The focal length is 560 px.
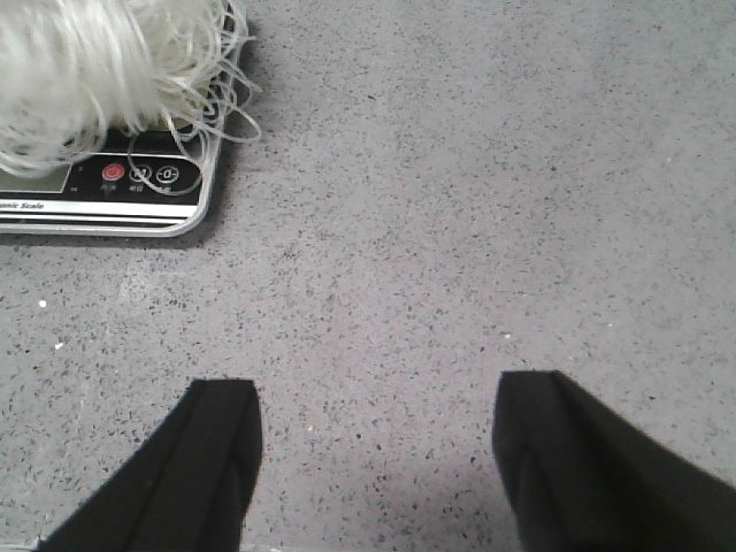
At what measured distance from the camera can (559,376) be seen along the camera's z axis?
4.14 inches

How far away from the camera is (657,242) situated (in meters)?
0.320

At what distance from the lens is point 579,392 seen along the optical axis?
0.316 ft

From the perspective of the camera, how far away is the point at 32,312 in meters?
0.287

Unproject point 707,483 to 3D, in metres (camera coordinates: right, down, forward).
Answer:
(0.044, 0.028, 0.073)

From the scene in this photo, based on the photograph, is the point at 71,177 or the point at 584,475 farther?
the point at 71,177

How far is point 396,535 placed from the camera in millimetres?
236

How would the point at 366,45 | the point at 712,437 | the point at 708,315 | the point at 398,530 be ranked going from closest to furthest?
1. the point at 398,530
2. the point at 712,437
3. the point at 708,315
4. the point at 366,45

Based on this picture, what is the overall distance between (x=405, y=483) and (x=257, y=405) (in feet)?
0.529

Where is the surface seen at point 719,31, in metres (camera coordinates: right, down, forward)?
(0.266, -0.173, 0.427)

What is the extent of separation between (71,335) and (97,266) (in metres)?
0.040

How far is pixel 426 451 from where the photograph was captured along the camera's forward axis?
0.836 feet

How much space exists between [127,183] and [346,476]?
18.9 cm

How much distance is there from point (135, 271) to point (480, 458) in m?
0.197

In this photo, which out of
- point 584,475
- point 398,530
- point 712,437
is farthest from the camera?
point 712,437

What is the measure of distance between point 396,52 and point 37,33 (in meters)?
0.228

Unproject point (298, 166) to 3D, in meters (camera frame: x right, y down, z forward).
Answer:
(-0.040, -0.059, 0.344)

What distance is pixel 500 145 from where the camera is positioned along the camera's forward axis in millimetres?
358

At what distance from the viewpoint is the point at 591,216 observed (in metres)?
0.329

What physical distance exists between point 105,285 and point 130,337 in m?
0.035

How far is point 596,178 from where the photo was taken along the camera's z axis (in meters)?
0.345

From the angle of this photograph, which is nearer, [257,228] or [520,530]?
[520,530]
